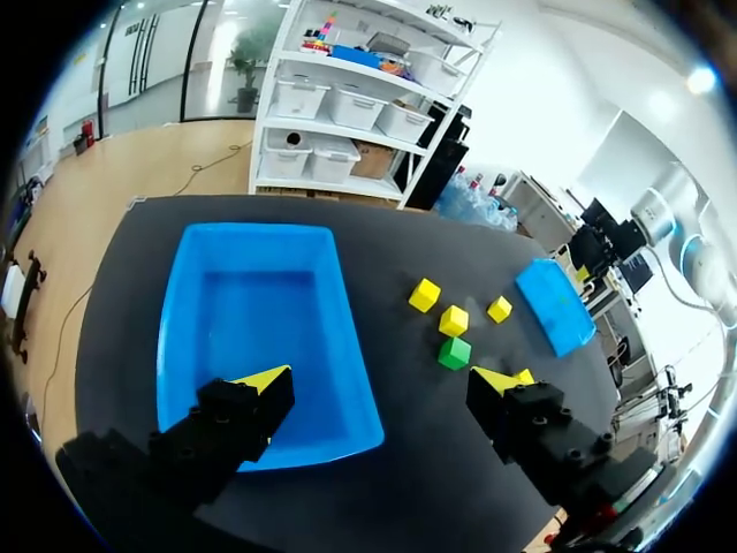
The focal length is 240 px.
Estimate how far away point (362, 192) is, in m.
1.603
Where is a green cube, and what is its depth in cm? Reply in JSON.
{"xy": [454, 356], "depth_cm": 28.3}
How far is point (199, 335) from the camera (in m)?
0.198
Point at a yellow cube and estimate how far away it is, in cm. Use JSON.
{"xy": [454, 322], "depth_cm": 31.6}
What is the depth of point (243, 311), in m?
0.237
